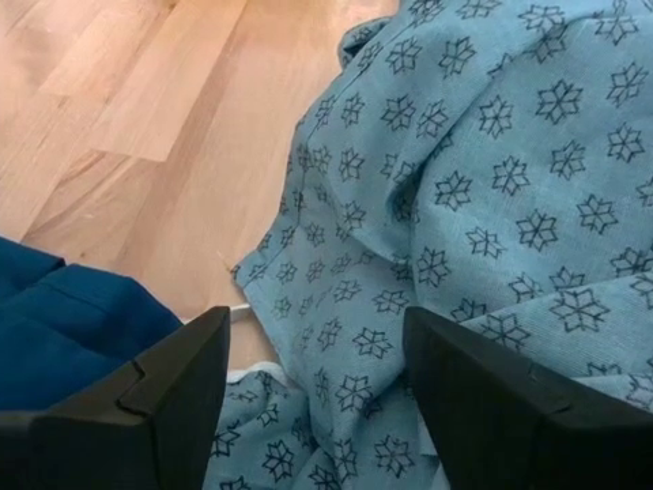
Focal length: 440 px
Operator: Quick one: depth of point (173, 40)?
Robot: Looks like 271 millimeters.
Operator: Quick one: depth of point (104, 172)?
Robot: Looks like 210 millimeters.
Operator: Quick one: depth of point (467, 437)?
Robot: Looks like 80 millimeters.
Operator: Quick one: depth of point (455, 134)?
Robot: Looks like 107 millimeters.
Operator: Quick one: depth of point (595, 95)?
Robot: Looks like 104 millimeters.
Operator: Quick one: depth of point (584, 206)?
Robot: Looks like 108 millimeters.
